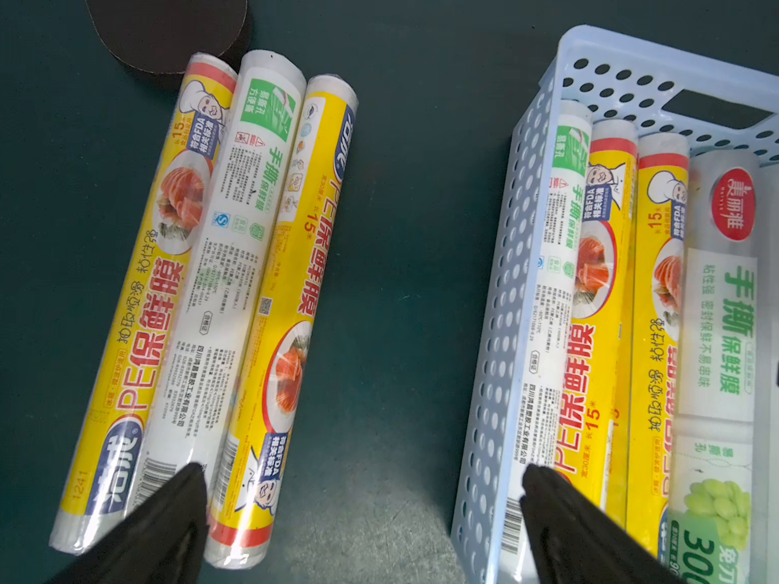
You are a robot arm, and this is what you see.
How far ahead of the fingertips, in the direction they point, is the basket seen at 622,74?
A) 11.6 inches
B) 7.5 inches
B
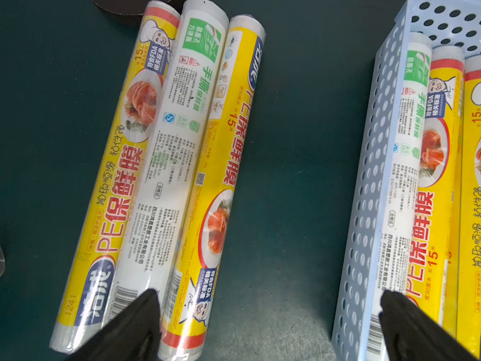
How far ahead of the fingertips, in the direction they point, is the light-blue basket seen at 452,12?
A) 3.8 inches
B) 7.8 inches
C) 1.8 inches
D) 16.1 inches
B
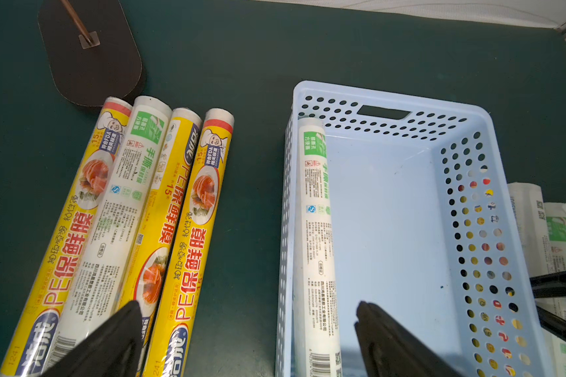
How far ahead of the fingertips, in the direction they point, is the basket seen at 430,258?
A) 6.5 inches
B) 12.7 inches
A
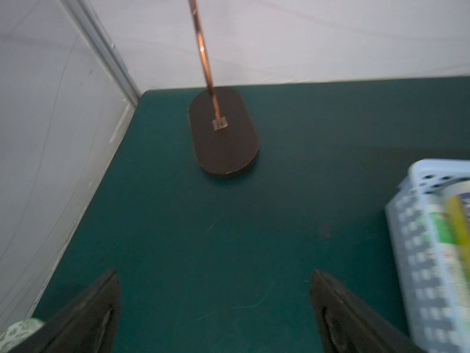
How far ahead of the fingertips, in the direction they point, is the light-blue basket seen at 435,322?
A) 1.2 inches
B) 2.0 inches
A
